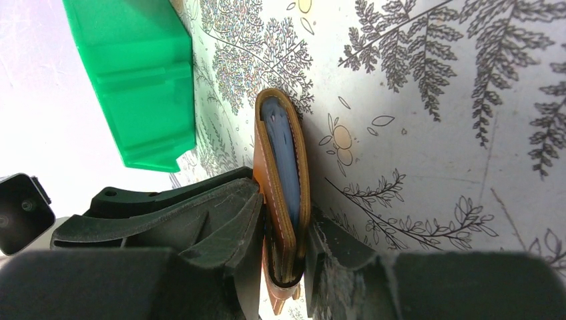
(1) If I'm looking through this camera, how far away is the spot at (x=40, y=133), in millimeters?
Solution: 557 millimeters or so.
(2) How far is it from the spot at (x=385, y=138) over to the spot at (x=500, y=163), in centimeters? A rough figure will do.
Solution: Estimated: 3 centimeters.
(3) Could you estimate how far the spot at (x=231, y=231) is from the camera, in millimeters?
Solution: Close to 92 millimeters.
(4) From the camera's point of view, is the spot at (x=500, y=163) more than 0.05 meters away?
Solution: yes
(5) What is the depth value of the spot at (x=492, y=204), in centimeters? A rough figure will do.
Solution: The depth is 7 centimeters.
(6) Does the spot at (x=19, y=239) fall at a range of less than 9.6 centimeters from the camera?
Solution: no
